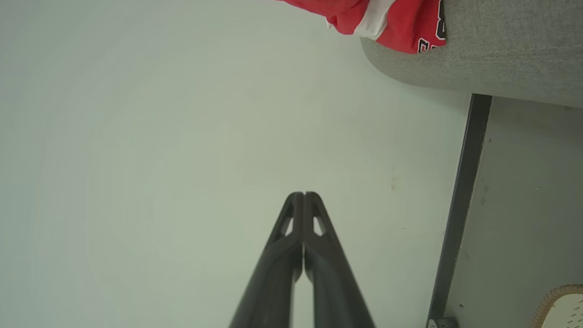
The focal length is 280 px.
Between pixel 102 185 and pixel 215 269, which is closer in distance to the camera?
pixel 102 185

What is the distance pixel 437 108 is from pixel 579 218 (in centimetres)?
32.1

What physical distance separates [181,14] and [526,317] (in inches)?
34.57

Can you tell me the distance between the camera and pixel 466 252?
2.211ft

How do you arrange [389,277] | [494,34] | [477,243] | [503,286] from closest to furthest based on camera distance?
1. [494,34]
2. [503,286]
3. [477,243]
4. [389,277]

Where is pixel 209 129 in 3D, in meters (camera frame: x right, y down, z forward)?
(-0.160, -0.069, 0.573)

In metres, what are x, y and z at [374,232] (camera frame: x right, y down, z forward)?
(0.211, 0.172, 0.677)

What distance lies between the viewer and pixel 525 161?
19.73 inches

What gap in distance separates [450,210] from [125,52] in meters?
0.769

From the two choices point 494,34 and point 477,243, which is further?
point 477,243

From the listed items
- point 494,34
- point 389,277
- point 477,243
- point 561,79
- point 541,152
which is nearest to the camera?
point 561,79

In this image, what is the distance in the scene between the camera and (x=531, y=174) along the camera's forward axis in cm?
48.9

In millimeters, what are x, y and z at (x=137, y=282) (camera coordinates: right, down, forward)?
(-376, 289, 678)

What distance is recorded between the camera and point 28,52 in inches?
19.67

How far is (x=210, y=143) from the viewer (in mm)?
582

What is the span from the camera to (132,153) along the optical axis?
1.890ft

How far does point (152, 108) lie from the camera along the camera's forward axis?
0.551 m

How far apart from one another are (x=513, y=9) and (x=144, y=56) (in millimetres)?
538

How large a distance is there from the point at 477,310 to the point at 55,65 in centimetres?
104.4

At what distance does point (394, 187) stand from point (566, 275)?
35.6cm

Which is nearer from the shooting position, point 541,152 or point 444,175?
point 541,152

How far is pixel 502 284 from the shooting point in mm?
560

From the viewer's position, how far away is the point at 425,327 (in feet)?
2.656
